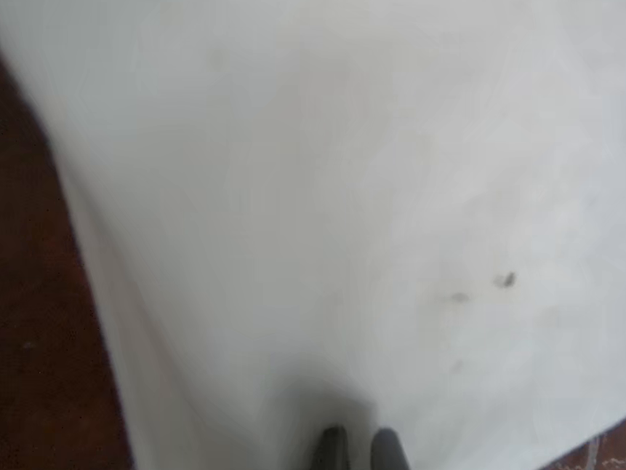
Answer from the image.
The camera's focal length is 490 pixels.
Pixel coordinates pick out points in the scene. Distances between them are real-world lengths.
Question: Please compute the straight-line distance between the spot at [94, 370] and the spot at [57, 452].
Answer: 1.4 cm

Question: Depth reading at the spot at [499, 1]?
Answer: 7.3 cm

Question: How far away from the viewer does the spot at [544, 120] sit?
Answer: 8.4 cm

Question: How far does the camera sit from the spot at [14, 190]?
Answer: 7.7 cm

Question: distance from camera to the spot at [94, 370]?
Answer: 8.9 cm

